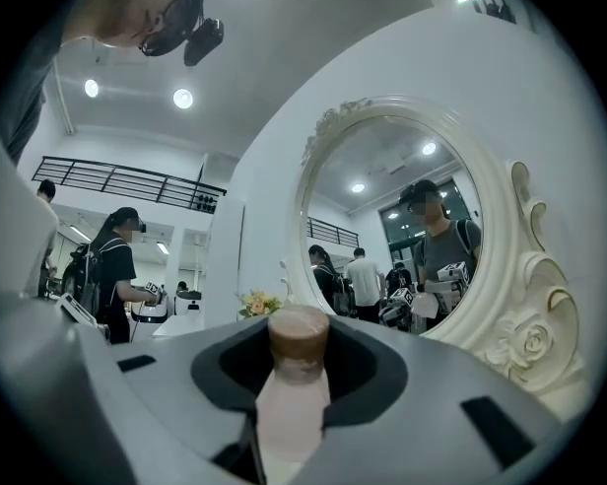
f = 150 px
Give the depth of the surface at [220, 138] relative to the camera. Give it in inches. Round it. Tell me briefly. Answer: Relative to the camera, the surface at [220, 138] sits at a depth of 125 inches.
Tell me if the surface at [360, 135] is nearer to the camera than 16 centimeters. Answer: nope
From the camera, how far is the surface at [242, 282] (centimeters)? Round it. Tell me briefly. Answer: The surface at [242, 282] lies at roughly 98 centimeters from the camera.
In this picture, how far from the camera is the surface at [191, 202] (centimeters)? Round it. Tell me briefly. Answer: The estimated depth of the surface at [191, 202] from the camera is 302 centimeters.
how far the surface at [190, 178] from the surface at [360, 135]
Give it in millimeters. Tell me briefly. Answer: The surface at [360, 135] lies at a distance from the surface at [190, 178] of about 4514 millimeters.
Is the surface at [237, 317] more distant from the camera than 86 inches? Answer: nope
